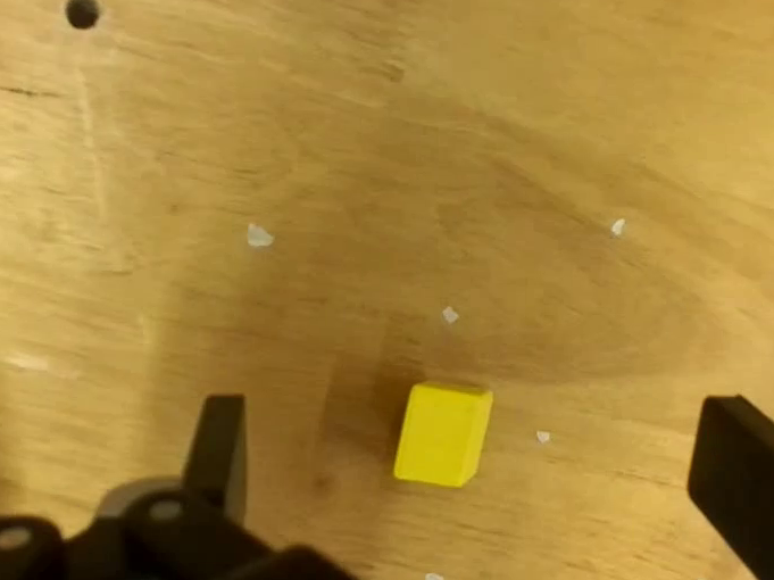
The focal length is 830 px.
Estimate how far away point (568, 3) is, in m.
0.244
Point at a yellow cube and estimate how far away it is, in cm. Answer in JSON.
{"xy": [448, 411], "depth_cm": 23.8}
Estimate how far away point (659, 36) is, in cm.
24.9
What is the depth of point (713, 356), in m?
0.269
